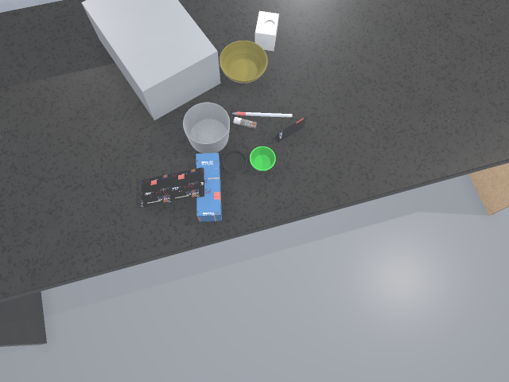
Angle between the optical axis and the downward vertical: 19 degrees
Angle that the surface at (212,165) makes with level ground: 0 degrees
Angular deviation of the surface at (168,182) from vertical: 68 degrees
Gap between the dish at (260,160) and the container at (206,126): 6 centimetres
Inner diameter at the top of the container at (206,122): 9 centimetres
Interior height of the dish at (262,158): 2 centimetres
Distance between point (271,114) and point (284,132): 7 centimetres
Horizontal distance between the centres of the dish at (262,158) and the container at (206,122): 13 centimetres
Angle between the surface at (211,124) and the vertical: 90 degrees
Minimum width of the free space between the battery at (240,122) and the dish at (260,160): 5 centimetres
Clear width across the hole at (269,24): 2 centimetres
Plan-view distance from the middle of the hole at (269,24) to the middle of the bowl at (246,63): 10 centimetres
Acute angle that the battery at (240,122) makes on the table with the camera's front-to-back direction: 78 degrees
